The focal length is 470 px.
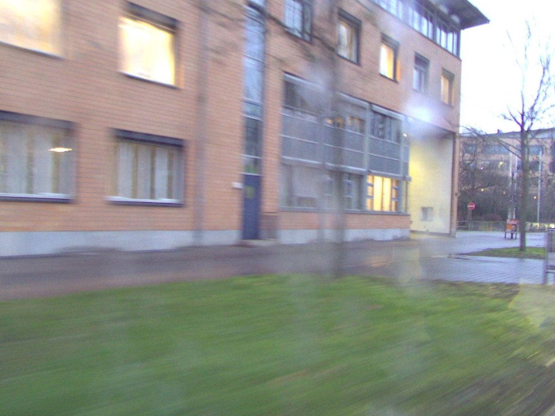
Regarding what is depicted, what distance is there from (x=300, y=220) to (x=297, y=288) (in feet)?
36.8

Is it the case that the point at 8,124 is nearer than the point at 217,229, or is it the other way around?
the point at 8,124

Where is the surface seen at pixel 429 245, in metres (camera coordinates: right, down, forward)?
(6.29, 1.55, 20.66)

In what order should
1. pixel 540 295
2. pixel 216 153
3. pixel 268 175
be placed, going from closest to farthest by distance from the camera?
pixel 540 295
pixel 216 153
pixel 268 175

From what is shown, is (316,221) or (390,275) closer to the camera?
(390,275)

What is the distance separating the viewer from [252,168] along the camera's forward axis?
17.4 meters

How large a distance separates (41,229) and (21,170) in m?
1.61

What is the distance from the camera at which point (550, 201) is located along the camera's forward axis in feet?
243

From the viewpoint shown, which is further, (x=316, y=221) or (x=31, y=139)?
(x=316, y=221)

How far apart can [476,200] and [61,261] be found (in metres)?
53.1

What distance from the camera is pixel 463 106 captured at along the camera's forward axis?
32024 millimetres

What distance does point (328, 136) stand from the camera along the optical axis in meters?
21.0

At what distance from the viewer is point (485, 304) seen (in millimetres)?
7854

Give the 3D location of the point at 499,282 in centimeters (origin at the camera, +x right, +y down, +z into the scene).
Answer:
(455, 150, 1035)

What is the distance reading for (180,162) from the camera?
14894 mm

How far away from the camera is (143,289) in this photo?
702 centimetres

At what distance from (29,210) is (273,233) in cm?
892

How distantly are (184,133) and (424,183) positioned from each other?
73.9ft

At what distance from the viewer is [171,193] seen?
1536 cm

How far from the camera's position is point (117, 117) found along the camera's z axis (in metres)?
12.7

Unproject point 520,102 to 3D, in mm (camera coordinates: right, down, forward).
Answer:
(8685, -3661, 18245)

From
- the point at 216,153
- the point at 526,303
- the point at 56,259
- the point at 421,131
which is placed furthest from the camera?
the point at 421,131

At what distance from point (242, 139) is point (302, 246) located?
185 inches
